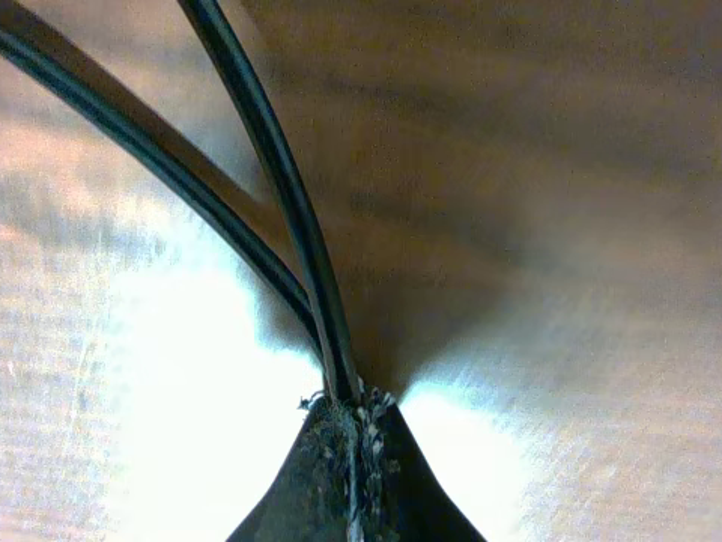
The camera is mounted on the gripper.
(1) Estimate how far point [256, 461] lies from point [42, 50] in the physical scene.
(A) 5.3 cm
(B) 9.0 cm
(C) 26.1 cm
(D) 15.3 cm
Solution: (B) 9.0 cm
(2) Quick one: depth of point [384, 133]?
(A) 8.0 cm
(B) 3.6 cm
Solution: (A) 8.0 cm
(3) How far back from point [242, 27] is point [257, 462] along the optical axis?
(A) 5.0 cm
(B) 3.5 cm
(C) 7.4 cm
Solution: (B) 3.5 cm
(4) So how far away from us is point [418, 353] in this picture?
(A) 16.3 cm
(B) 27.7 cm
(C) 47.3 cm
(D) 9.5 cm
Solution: (D) 9.5 cm
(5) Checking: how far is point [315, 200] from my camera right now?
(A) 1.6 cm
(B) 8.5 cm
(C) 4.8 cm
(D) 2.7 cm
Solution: (B) 8.5 cm
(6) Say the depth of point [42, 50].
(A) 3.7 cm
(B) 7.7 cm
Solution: (B) 7.7 cm
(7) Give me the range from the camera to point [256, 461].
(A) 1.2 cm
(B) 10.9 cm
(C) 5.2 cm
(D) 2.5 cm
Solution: (B) 10.9 cm
